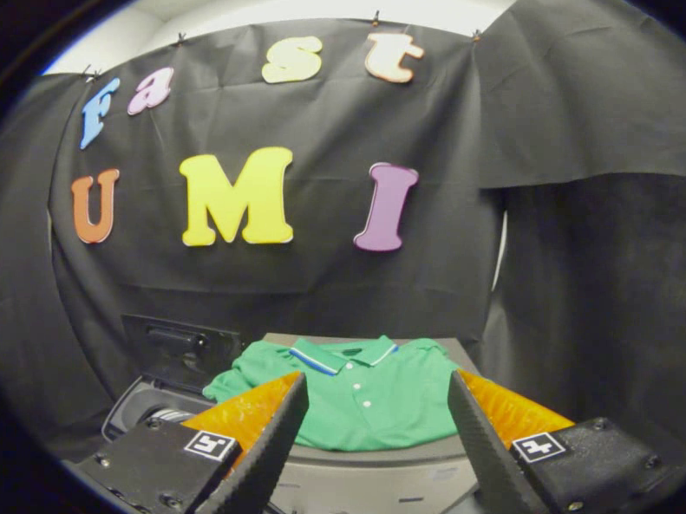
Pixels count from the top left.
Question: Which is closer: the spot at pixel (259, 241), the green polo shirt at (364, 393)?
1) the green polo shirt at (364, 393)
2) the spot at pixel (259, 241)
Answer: 1

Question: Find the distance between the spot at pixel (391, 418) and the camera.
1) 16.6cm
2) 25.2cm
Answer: 2

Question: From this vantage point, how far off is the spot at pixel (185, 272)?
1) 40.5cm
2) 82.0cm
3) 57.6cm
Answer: 2

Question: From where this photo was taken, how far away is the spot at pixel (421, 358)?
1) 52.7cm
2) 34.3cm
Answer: 2

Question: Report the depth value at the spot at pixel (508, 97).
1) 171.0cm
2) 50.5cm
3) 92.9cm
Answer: 2

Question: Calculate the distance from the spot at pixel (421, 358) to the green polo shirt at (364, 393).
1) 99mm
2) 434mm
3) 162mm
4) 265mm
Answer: 1

